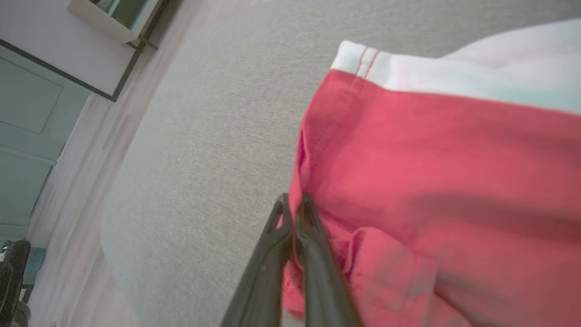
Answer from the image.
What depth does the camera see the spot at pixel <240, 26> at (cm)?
30.8 centimeters.
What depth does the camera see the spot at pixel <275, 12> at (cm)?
26.8 centimeters.
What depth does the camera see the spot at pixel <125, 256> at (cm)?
32.2 centimeters.
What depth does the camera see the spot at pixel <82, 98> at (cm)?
240.3 centimeters.
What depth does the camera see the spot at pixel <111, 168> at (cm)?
145.0 centimeters.
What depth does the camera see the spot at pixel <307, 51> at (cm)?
20.9 centimeters.
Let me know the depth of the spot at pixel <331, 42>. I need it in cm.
19.6 centimeters.
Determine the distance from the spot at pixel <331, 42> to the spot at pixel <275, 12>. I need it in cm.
12.3 centimeters.
